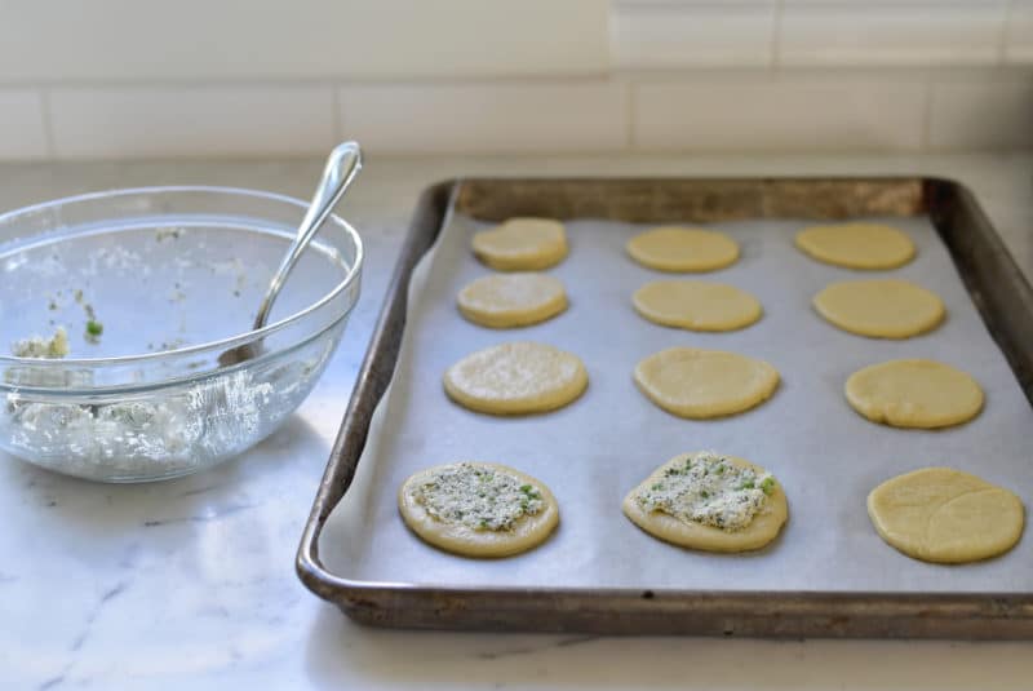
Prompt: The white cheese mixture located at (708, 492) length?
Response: 0.065 m

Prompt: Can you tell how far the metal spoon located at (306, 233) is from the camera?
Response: 0.945 m

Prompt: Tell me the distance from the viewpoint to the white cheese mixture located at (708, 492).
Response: 0.868 m

